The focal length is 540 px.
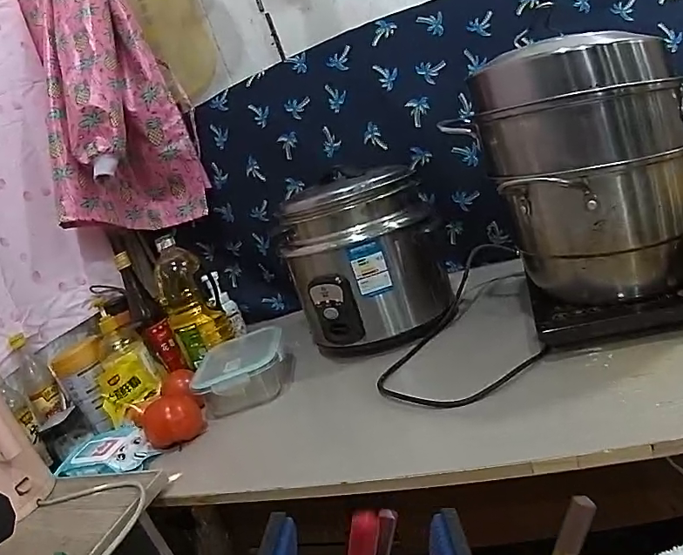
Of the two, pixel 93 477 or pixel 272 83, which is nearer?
pixel 93 477

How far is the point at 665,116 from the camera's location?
0.520 m

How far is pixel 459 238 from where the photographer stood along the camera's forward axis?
3.441 feet

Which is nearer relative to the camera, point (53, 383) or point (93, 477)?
point (93, 477)

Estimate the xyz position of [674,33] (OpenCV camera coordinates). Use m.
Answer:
(0.557, -0.463, 0.746)

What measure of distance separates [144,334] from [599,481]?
83.1 cm

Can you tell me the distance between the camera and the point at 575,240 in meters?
0.589

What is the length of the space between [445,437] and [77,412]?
64.4 centimetres

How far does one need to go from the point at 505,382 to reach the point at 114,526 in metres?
0.484

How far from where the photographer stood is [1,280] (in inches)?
34.69

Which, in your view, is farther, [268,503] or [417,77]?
[417,77]

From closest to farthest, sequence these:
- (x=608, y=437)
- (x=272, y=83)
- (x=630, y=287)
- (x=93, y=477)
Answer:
(x=608, y=437) < (x=630, y=287) < (x=93, y=477) < (x=272, y=83)

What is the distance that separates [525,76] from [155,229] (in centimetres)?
83.3

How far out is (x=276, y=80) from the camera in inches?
39.93

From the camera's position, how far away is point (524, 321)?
75.2cm

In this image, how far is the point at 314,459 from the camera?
581 mm

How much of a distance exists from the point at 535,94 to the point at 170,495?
64.0cm

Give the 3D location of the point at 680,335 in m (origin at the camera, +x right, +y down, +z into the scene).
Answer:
(0.409, 0.051, 0.560)

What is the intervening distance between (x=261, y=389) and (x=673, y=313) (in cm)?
57.3

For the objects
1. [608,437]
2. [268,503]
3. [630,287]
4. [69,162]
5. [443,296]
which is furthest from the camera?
[69,162]

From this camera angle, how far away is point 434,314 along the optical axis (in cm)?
82.4

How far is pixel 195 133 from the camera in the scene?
1.107m

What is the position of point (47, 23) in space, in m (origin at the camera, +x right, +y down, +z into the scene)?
(-0.623, -0.587, 0.955)
